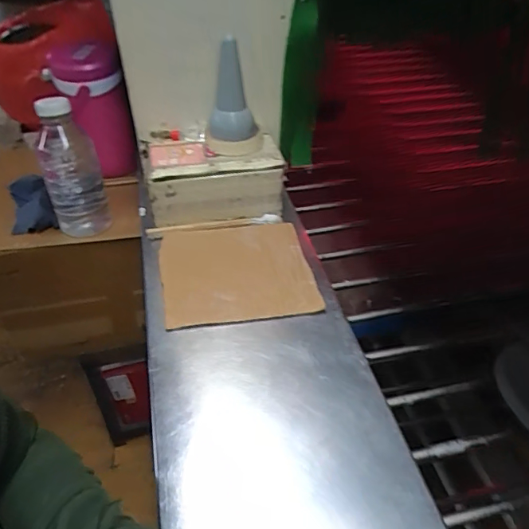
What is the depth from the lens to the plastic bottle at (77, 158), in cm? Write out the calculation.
Edges: (50, 97), (90, 236)
Actual size parallel to the image plane ≈ 24.6 cm
Size in pixels = √((90 - 50)² + (236 - 97)²) = 145 px
Focal length ≈ 460 px
Distance from the camera = focal length · actual size / size in pixels = 460 · 24.6 / 145 = 78.0 cm
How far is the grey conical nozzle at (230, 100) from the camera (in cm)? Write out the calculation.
Edges: (222, 40), (253, 153)
Actual size parallel to the image plane ≈ 16.3 cm
Size in pixels = √((253 - 222)² + (153 - 40)²) = 117 px
Distance from the camera = focal length · actual size / size in pixels = 460 · 16.3 / 117 = 64.1 cm
